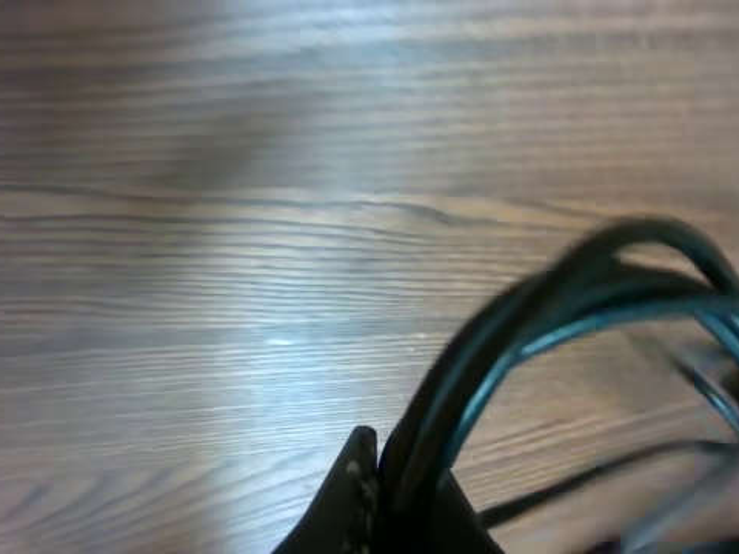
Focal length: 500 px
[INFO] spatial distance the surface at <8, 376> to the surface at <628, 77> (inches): 13.2
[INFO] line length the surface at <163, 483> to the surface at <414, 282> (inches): 7.3
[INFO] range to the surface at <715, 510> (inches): 18.8
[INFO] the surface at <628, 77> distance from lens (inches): 9.8
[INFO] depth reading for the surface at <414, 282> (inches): 10.7
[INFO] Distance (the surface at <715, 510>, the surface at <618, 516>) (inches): 5.2
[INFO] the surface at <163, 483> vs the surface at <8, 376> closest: surface at <8, 376>
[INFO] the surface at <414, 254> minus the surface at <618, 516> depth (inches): -6.7
